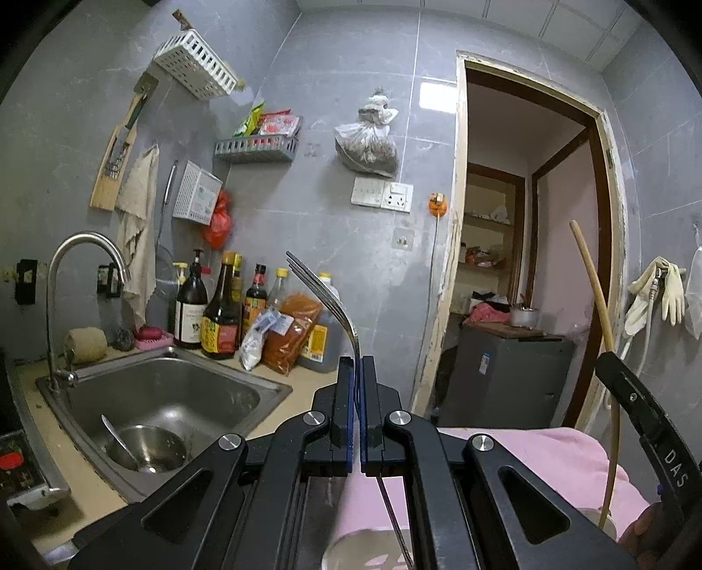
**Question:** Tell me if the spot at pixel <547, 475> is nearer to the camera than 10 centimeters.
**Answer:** No

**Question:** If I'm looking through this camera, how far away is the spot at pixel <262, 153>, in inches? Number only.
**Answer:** 27.8

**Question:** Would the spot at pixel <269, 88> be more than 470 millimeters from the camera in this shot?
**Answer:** Yes

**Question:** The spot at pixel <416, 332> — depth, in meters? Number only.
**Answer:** 0.740

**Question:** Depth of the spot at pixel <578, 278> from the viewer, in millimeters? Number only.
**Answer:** 1070

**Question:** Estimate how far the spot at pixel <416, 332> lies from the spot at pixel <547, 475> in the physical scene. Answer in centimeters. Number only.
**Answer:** 52.2

